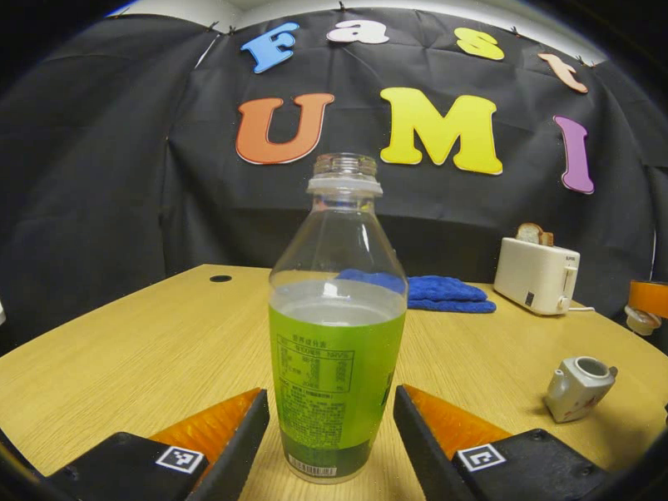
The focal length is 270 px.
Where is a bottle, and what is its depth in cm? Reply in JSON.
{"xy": [338, 278], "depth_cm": 9.7}
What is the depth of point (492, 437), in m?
0.079
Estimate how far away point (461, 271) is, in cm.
64.5
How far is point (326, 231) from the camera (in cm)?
9.9
